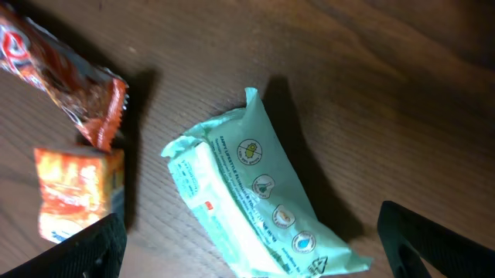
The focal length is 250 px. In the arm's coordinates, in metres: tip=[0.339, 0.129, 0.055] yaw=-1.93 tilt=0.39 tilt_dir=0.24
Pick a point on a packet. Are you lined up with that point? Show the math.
Packet: pixel (241, 190)
Going straight down, the gripper lands at: (259, 201)
Gap right in the picture ≈ -0.009 m
Gap up in the picture ≈ 0.004 m
Picture right, in the arm's axes = (cos(yaw), sin(yaw)) = (cos(-1.93), sin(-1.93)) = (-0.352, -0.936)
Picture up, in the arm's axes = (-sin(yaw), cos(yaw)) = (0.936, -0.352)
Move = gap right * picture right + gap up * picture up = -0.009 * (-0.352, -0.936) + 0.004 * (0.936, -0.352) = (0.007, 0.007) m
Target = tip + move = (0.339, 0.129) + (0.007, 0.007) = (0.346, 0.136) m
Length of the move = sqrt(0.007^2 + 0.007^2) = 0.010 m
Lined up (within 0.02 m)? 0.010 < 0.02, so yes
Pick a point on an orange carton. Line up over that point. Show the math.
Orange carton: pixel (80, 171)
Going straight down, the gripper lands at: (259, 201)
Gap right in the picture ≈ -0.120 m
Gap up in the picture ≈ 0.005 m
Picture right, in the arm's axes = (cos(yaw), sin(yaw)) = (cos(-1.93), sin(-1.93)) = (-0.352, -0.936)
Picture up, in the arm's axes = (-sin(yaw), cos(yaw)) = (0.936, -0.352)
Move = gap right * picture right + gap up * picture up = -0.120 * (-0.352, -0.936) + 0.005 * (0.936, -0.352) = (0.047, 0.111) m
Target = tip + move = (0.339, 0.129) + (0.047, 0.111) = (0.386, 0.240) m
Length of the move = sqrt(0.047^2 + 0.111^2) = 0.121 m
Already lined up (within 0.02 m)? 0.121 >= 0.02, so no
